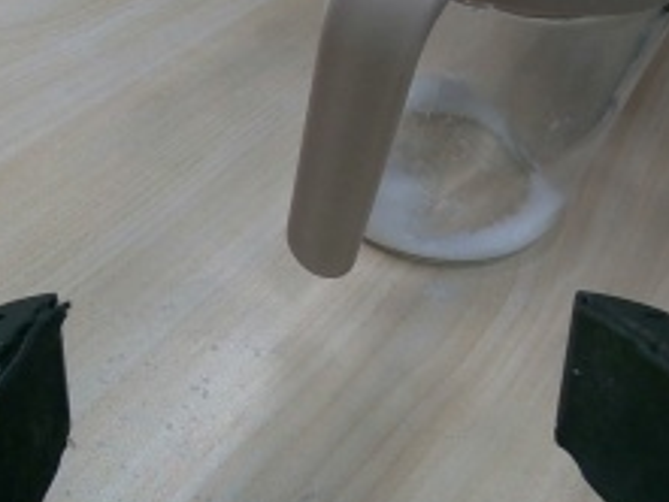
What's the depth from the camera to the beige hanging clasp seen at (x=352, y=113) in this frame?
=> It's 12.1 centimeters away.
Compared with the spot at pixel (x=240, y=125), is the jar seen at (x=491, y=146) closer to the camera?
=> yes
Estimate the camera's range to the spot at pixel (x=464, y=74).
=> 14.5 centimeters, roughly.
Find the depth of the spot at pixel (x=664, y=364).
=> Looks like 7.9 centimeters.
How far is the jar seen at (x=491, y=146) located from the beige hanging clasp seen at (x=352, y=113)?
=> That's roughly 5.2 centimeters.
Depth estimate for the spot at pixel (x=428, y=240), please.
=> 18.0 centimeters.
